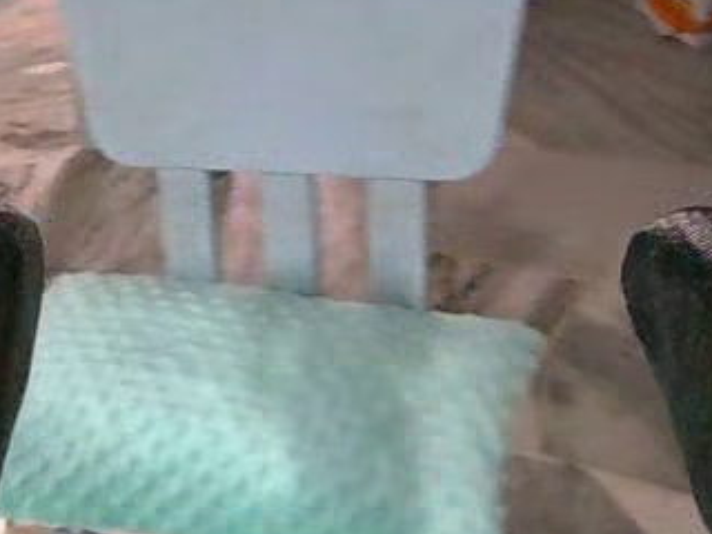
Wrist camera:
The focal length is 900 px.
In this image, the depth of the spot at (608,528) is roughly 38.8in.
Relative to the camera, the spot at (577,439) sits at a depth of 41.7in.
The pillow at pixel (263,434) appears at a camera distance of 24.9in.
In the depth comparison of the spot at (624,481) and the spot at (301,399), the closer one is the spot at (301,399).
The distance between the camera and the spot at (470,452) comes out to 24.5in.
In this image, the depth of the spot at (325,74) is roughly 26.5in.
